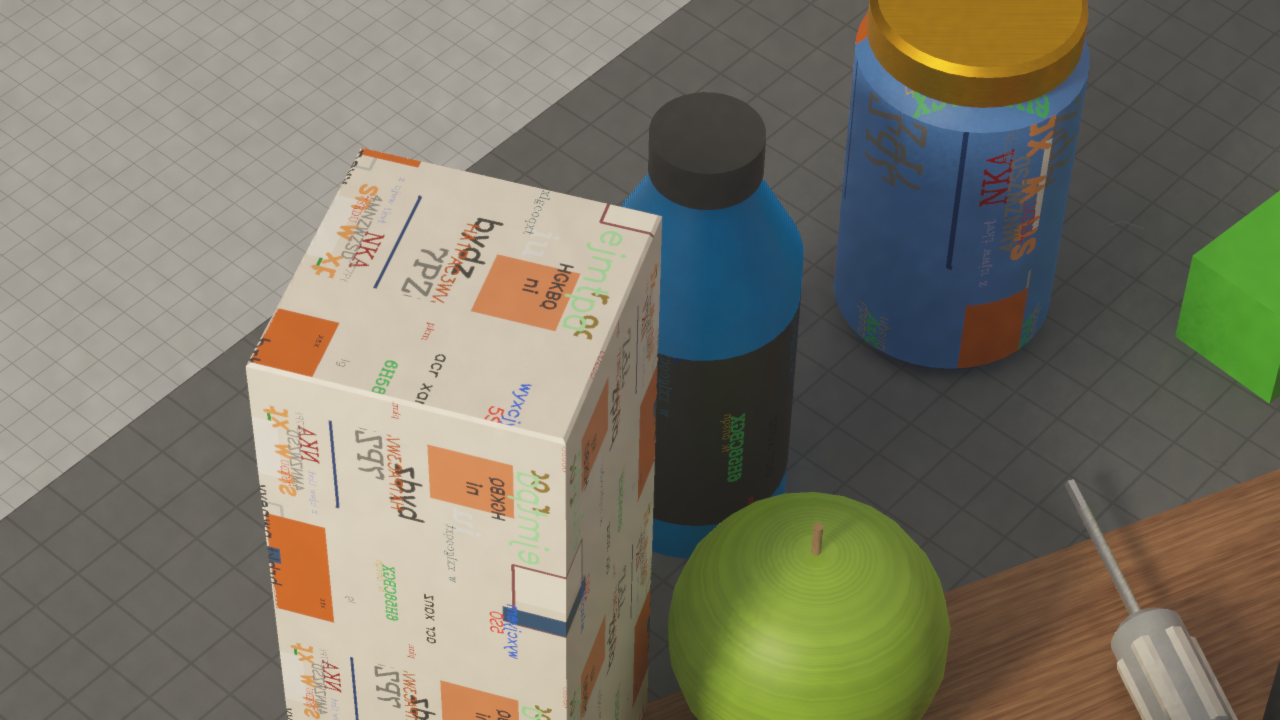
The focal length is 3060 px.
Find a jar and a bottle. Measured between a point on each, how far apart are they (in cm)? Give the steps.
Jar: at (958, 173), depth ≈ 85.0 cm
Bottle: at (718, 317), depth ≈ 79.5 cm
Difference in the image plane ≈ 7.9 cm
Depth difference = 85.0 - 79.5 = 5.5 cm
Straight-line distance = √(difference in the image plane² + depth difference²) = √(7.9² + 5.5²) = 9.6 cm
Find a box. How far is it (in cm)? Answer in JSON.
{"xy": [462, 451], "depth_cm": 65.8}
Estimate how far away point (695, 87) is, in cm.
99.9
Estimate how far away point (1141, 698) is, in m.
0.822
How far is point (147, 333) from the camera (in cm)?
182.5
